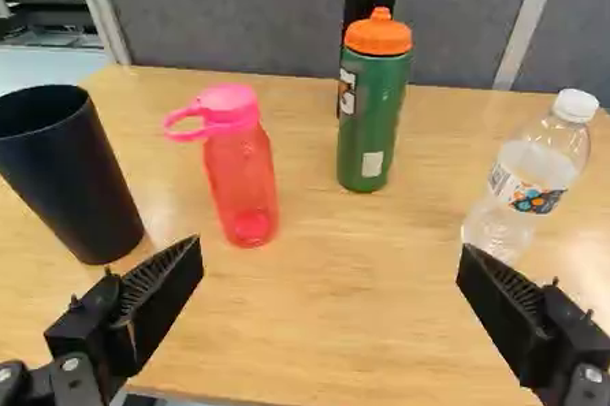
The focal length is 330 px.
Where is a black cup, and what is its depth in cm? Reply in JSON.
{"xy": [41, 137], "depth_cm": 23.9}
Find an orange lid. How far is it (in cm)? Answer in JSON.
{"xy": [379, 34], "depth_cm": 31.4}
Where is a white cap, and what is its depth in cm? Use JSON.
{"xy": [573, 105], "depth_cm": 23.9}
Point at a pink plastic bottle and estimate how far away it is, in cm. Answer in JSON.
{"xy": [237, 148], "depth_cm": 28.5}
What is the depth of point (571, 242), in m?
0.381
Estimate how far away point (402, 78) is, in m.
0.342
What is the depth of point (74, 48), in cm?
256.8
